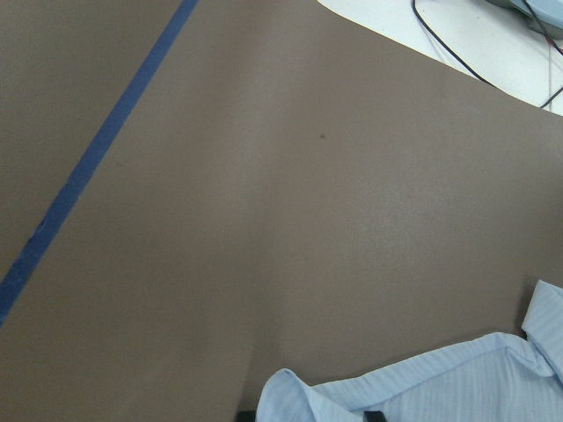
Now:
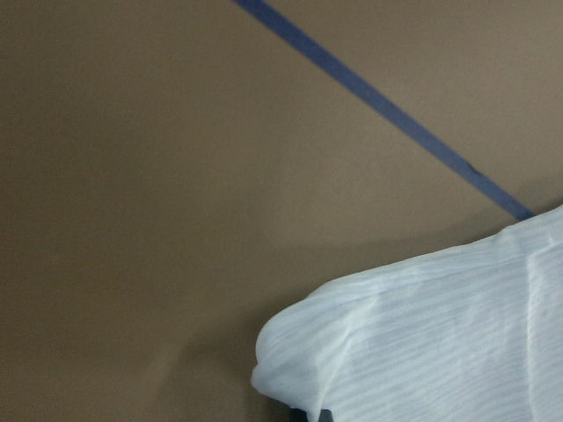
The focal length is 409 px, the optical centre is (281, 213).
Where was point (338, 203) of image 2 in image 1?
out of view
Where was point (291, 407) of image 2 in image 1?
out of view
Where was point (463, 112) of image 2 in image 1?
out of view
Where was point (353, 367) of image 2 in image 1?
out of view
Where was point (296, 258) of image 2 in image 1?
out of view
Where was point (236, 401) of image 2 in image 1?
out of view
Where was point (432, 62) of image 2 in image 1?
out of view
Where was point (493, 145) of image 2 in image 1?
out of view
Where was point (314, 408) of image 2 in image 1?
out of view
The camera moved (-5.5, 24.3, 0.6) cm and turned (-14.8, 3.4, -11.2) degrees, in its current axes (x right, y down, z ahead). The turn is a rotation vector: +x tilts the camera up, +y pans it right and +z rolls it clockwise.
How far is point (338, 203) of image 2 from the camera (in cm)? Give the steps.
Match in image 1: out of view, so can't triangulate
Depth by eye ≈ 19.8 cm
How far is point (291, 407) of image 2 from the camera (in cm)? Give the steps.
Match in image 1: out of view, so can't triangulate
Depth by eye ≈ 17.5 cm
